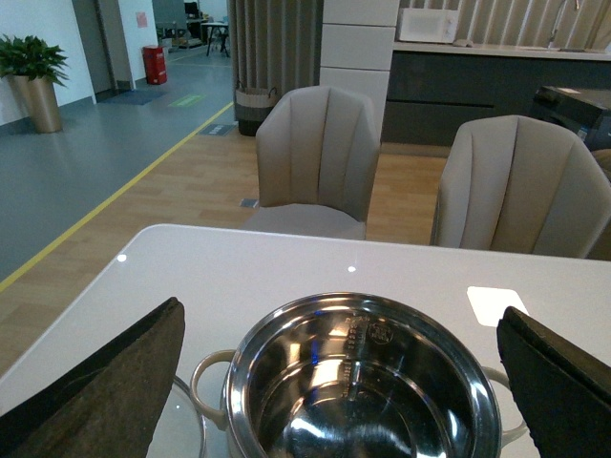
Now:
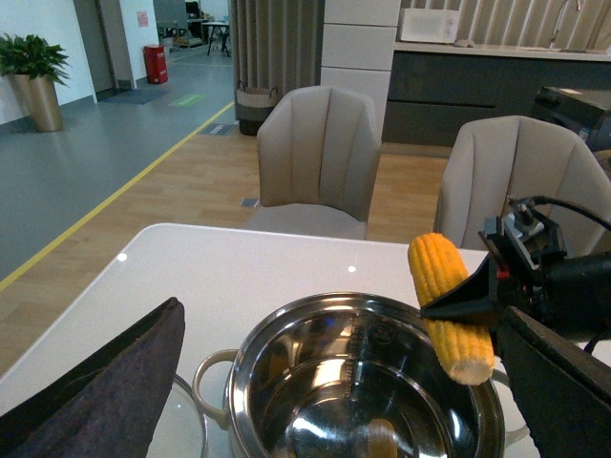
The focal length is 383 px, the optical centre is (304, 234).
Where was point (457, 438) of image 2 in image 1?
[455, 437]
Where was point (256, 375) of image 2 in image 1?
[253, 375]
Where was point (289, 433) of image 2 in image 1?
[287, 433]
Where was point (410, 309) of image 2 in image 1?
[407, 309]
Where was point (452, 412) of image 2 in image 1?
[449, 412]
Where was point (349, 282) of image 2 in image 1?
[349, 283]
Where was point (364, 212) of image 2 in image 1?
[363, 212]
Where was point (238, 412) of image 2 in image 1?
[235, 413]
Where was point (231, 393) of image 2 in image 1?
[228, 394]
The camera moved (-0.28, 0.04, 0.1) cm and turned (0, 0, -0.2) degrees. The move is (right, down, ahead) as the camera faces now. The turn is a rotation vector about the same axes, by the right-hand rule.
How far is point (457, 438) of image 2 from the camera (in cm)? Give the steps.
In image 1: (455, 437)
Lens distortion: small
With the camera's turn undone = (455, 437) rotated by (0, 0, 0.2) degrees = (454, 438)
Parallax in x = 454 - 457 = -3 px, too small to triangulate
Depth by eye ≈ 35.6 cm
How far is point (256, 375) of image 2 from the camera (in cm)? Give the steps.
In image 1: (253, 375)
Lens distortion: small
With the camera's turn undone = (253, 375) rotated by (0, 0, 0.2) degrees = (253, 375)
Parallax in x = 253 - 256 = -3 px, too small to triangulate
Depth by eye ≈ 36.4 cm
